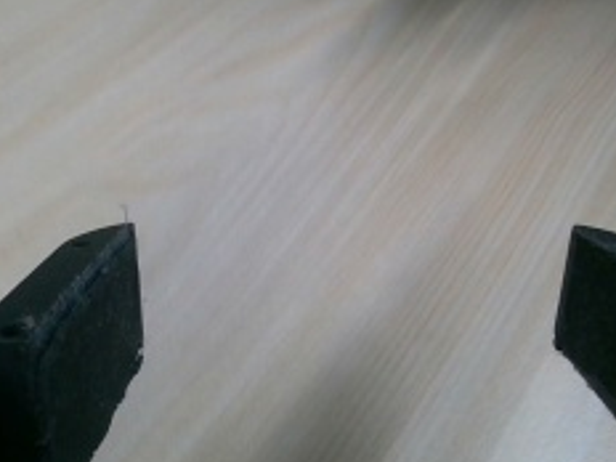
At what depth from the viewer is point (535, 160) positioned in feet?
0.620

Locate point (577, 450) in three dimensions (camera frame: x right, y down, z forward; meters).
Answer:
(0.067, 0.055, 0.145)

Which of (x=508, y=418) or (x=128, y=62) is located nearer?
(x=508, y=418)

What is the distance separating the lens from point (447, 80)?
0.666ft

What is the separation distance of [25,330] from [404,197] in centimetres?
12.9

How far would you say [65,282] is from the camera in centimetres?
7.6

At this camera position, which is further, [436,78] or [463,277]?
[436,78]

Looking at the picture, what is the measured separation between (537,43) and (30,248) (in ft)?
0.621

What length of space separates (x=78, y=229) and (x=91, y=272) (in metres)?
0.088

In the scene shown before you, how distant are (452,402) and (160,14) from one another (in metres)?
0.163

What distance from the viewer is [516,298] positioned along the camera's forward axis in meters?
0.164

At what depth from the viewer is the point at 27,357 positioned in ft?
0.209

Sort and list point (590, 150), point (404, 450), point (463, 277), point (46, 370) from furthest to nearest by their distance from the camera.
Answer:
point (590, 150) > point (463, 277) > point (404, 450) > point (46, 370)

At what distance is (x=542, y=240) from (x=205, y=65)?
4.86 inches

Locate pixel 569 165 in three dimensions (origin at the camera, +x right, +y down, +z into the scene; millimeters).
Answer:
(86, -21, 189)

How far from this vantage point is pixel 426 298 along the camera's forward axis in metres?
0.161

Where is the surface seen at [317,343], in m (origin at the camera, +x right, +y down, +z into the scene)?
(0.002, 0.030, 0.152)

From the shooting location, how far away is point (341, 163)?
0.181m

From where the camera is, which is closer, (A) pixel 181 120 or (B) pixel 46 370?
(B) pixel 46 370

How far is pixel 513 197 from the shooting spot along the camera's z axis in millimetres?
181

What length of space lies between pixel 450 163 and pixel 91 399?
138 millimetres

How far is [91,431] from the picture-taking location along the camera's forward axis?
0.259 ft

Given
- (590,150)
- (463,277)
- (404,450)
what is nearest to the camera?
(404,450)
